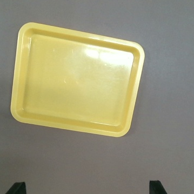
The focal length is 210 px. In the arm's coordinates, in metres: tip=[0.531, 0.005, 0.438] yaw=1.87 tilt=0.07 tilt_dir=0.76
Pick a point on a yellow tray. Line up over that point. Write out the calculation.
Yellow tray: at (76, 79)
Going straight down, the gripper lands at: (91, 102)
Gap right in the image ≈ -0.042 m
Gap up in the image ≈ 0.067 m
Image right, in the arm's axes = (cos(yaw), sin(yaw)) = (cos(1.87), sin(1.87)) = (-0.295, 0.956)
Image up, in the arm's axes = (-sin(yaw), cos(yaw)) = (-0.956, -0.295)
Move = gap right × image right + gap up × image up = -0.042 × (-0.295, 0.956) + 0.067 × (-0.956, -0.295) = (-0.052, -0.060) m
Target = tip + move = (0.531, 0.005) + (-0.052, -0.060) = (0.479, -0.055) m
Distance to move = √((-0.052)² + (-0.060)²) = 0.079 m
Lined up before the move (within 0.02 m)? 0.079 ≥ 0.02, so no
